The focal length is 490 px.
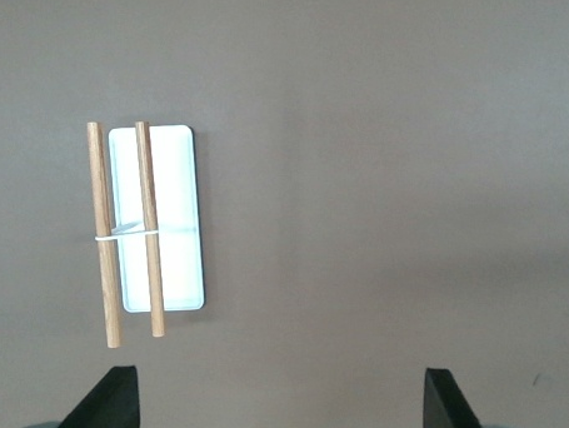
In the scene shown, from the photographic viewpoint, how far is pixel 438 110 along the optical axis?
0.615 m

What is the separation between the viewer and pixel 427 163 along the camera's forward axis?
622mm

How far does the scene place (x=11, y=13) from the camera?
0.628 meters

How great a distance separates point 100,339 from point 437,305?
0.456 metres

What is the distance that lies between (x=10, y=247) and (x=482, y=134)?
2.094ft

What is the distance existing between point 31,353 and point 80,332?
0.075m

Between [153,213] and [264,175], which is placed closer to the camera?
[153,213]

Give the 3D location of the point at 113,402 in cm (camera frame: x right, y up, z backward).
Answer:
(-4.7, -5.2, -13.6)

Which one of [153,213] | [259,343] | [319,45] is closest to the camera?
[153,213]

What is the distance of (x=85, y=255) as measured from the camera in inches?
25.82

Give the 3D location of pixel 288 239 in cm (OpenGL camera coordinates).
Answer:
(0.6, -3.4, -64.1)

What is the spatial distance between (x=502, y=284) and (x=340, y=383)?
0.256 metres

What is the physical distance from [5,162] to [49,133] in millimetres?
70

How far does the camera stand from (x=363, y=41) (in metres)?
0.611

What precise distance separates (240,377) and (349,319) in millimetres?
168

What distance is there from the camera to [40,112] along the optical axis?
63.9 cm

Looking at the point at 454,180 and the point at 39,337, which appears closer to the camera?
the point at 454,180

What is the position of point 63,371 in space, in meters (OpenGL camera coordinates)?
(-0.301, -0.214, -0.674)

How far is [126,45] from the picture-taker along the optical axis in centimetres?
62.5

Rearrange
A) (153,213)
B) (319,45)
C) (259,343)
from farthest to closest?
(259,343) → (319,45) → (153,213)

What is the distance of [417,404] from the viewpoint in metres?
0.656

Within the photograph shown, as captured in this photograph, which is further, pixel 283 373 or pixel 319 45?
pixel 283 373

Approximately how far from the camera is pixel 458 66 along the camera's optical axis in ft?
1.996
